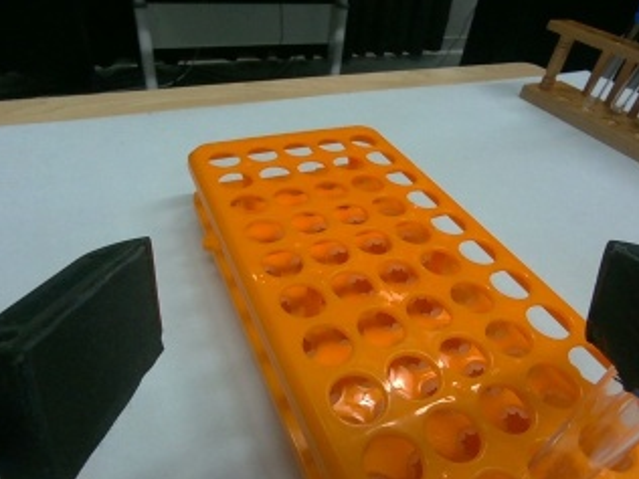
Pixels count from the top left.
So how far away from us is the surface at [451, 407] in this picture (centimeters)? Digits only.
14.4
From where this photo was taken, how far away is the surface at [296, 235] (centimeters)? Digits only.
20.2
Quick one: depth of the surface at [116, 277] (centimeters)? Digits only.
7.4
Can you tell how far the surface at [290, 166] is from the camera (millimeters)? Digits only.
250
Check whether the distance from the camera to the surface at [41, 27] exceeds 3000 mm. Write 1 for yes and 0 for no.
0
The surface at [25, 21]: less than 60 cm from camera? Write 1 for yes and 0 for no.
0
